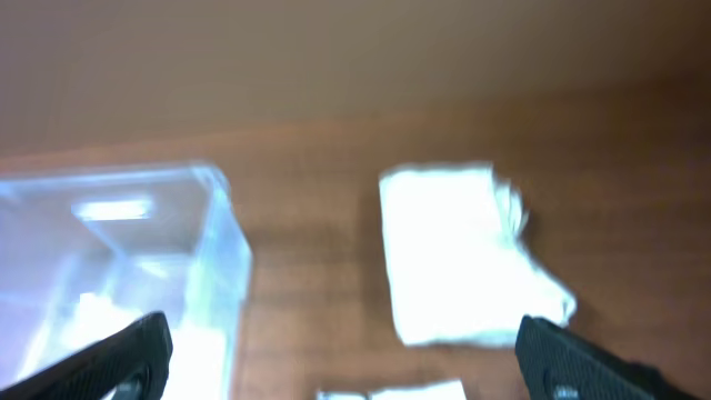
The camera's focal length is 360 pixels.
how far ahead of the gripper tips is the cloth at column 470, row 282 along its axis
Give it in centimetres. 20.3 cm.
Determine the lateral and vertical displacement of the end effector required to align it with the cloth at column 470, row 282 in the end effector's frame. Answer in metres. 0.109 m right / 0.140 m down.
